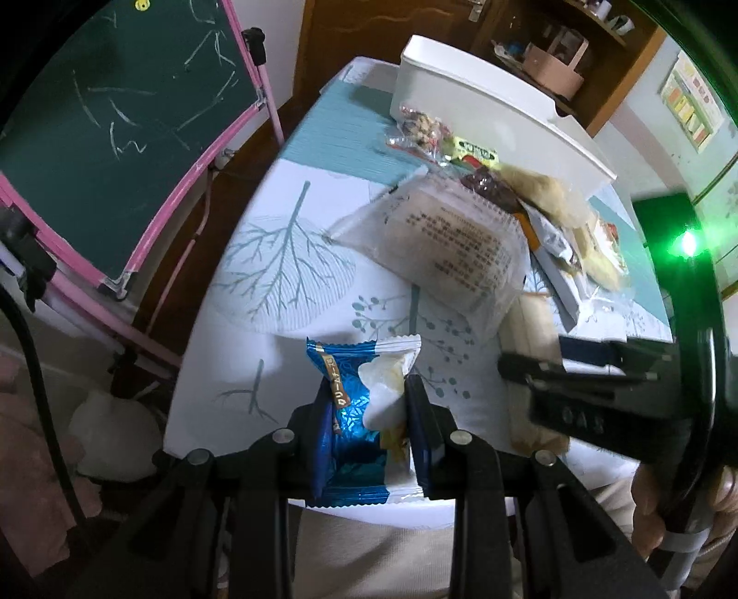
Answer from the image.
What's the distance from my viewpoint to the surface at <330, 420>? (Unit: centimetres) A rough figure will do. 9
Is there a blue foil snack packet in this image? yes
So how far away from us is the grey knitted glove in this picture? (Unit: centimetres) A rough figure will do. no grey knitted glove in view
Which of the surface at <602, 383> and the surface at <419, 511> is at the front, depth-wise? surface at <602, 383>
